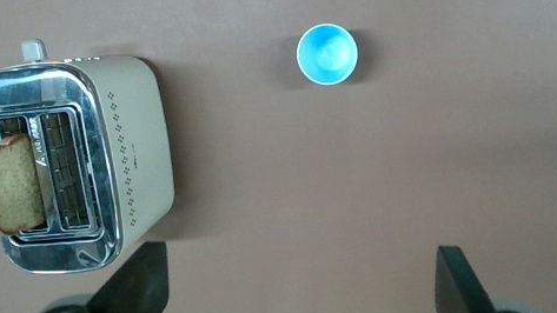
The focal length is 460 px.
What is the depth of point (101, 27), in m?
0.677
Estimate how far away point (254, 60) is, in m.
0.670
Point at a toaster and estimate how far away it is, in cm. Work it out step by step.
Location: (90, 115)
Endpoints: (59, 62), (96, 268)
Size in pixels = sqrt((96 - 59)^2 + (268 - 62)^2) = 209 px
Real size ≈ 24.6 cm
Depth = focal length * real size / size in pixels = 460 * 24.6 / 209 = 54.1 cm
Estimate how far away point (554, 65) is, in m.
0.643
